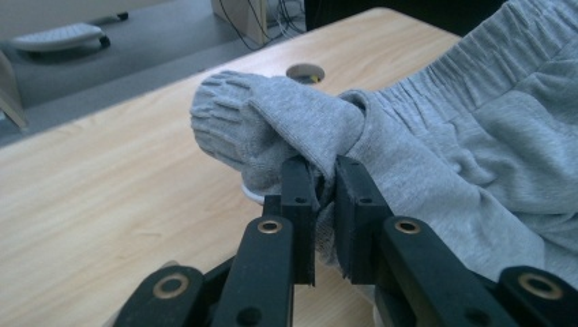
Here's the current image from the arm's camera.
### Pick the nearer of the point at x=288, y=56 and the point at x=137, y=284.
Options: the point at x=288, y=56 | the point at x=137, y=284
the point at x=137, y=284

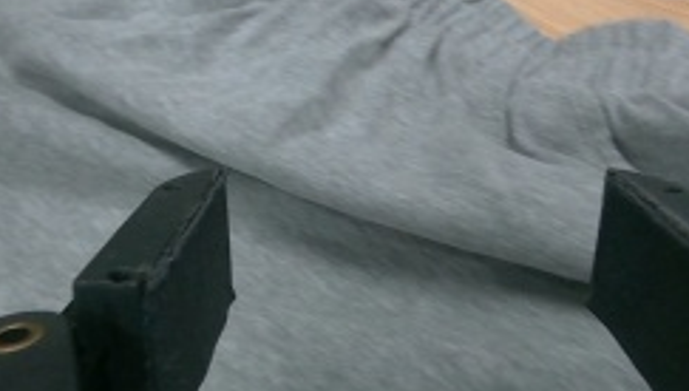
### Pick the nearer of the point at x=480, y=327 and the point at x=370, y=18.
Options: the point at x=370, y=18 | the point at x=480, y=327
the point at x=480, y=327

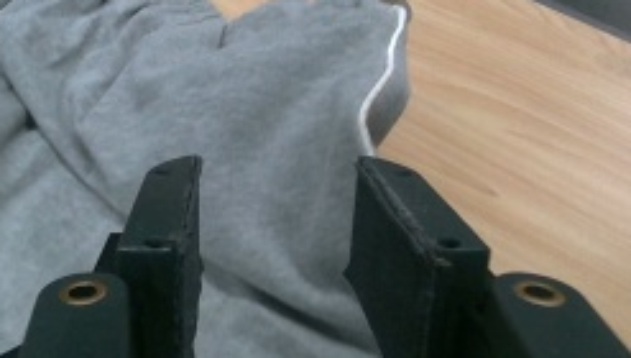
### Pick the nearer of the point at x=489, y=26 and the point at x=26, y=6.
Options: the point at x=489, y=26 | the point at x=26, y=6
the point at x=26, y=6

